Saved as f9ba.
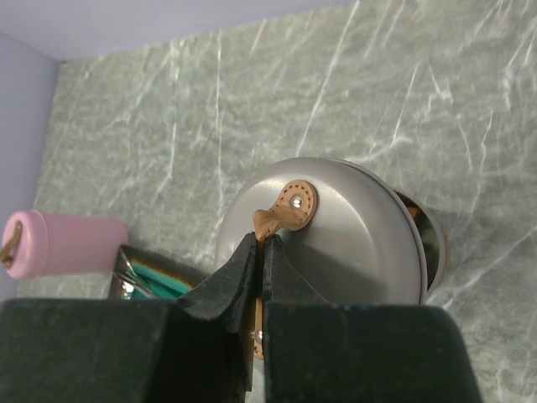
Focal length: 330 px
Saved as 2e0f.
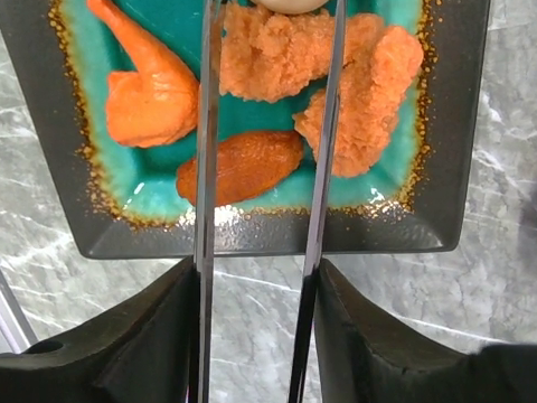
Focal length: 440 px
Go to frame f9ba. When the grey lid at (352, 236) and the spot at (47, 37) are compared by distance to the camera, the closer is the grey lid at (352, 236).
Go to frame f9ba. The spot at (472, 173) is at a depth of 35.5 centimetres.
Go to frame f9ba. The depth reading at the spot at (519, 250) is 32.6 centimetres.
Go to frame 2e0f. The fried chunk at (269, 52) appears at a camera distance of 17.0 centimetres.
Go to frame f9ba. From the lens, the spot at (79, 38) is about 70.4 centimetres away.
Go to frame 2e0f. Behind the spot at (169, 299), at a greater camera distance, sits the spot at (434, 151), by 10.2 centimetres.
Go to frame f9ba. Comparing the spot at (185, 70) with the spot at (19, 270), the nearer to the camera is the spot at (19, 270).
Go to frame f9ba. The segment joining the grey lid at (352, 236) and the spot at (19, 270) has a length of 55.8 centimetres.
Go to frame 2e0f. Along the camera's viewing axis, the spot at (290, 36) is 17.1 centimetres out.
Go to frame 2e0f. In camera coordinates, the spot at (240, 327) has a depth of 29.3 centimetres.
